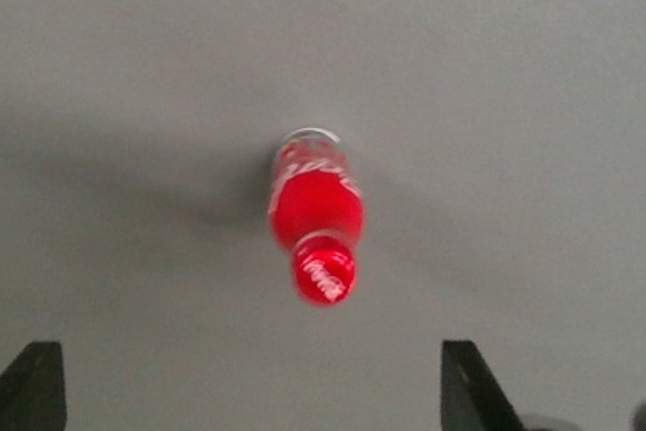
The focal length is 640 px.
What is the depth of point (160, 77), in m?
0.43
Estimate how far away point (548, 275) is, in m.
0.47
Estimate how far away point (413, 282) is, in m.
0.47
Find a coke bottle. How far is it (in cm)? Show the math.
Location: (317, 202)
Edge pixels: (273, 231), (361, 202)
Apparent span = √((361 − 273)² + (231 − 202)²) = 93 px
Actual span ≈ 4.7 cm
Depth = focal length × actual span / apparent span = 640 × 4.7 / 93 = 32.3 cm
